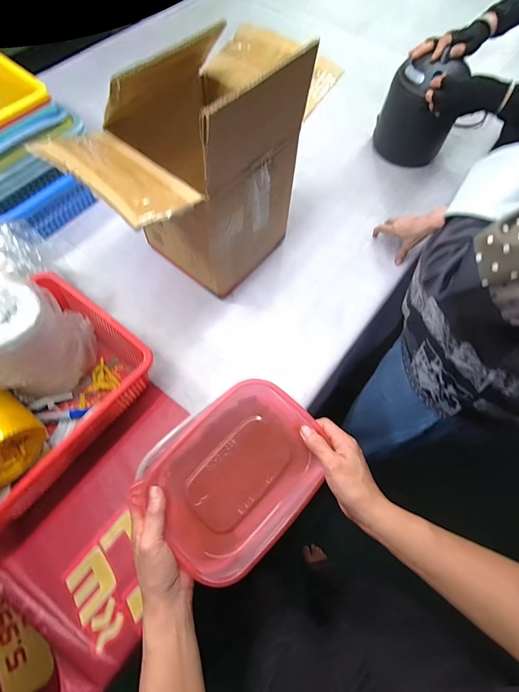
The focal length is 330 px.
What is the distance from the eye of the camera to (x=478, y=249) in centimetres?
29.3

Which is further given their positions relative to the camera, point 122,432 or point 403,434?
point 403,434

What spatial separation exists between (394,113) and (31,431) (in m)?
1.039

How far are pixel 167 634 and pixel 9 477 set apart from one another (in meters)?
0.351

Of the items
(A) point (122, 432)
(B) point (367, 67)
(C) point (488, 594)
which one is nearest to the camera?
(C) point (488, 594)

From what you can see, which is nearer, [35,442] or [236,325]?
[35,442]

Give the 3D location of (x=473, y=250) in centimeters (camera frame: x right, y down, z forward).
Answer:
(19.5, -8.7, 29.8)

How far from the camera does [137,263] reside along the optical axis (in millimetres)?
735

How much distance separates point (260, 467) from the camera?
0.386 metres

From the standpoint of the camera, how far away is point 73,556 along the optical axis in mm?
498

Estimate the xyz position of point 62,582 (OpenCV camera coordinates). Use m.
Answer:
(-0.290, 0.348, 0.479)

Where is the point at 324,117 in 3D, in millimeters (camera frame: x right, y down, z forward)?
(202, -710, 1016)

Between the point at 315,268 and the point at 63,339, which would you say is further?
the point at 315,268

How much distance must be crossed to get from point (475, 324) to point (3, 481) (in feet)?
2.309

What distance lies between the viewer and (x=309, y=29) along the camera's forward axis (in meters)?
1.225

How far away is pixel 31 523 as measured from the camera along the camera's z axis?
53.2 centimetres

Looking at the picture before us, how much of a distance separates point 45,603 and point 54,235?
70.4 cm

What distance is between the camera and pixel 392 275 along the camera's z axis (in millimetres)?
750

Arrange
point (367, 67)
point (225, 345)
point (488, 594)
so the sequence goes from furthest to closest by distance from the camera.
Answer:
point (367, 67) → point (225, 345) → point (488, 594)

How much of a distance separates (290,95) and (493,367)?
18.54 inches

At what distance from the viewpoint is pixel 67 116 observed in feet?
2.283

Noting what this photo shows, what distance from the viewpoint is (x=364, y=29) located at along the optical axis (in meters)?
1.245

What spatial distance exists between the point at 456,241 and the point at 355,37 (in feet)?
4.554
